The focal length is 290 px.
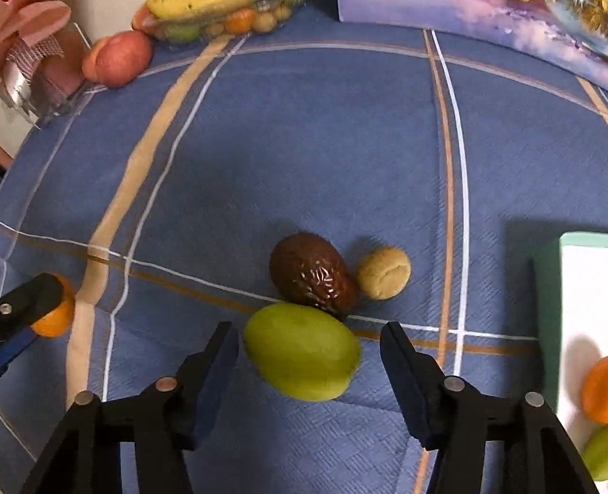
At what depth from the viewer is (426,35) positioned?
0.215 m

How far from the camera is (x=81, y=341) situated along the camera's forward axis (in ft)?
0.499

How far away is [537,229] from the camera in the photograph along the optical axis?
0.134m

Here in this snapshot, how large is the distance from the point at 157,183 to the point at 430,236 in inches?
7.17

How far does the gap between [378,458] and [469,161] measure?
0.572 ft

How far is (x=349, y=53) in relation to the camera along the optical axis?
21.1cm

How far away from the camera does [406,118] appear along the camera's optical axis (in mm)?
173

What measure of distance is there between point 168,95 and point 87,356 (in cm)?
23.5

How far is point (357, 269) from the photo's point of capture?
0.132 m

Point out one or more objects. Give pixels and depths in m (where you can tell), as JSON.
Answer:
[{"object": "pink ribbon gift", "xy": [8, 54]}, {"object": "white tray", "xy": [550, 306], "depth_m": 0.104}, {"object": "green mango", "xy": [303, 351], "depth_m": 0.103}, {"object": "dark brown fruit", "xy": [310, 275], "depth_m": 0.121}, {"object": "small tan fruit", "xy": [384, 278], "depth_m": 0.125}]

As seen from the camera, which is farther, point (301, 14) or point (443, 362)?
point (301, 14)

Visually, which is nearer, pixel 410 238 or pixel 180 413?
pixel 180 413

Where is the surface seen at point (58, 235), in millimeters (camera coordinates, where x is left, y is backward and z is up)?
(220, -193, 12)

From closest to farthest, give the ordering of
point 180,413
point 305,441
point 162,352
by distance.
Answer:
point 180,413 → point 305,441 → point 162,352

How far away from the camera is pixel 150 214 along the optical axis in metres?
0.178

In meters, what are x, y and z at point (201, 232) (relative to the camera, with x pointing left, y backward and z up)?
(0.061, -0.166, 0.009)

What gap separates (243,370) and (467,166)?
6.81 inches

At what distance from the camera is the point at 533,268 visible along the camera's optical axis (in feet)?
0.417
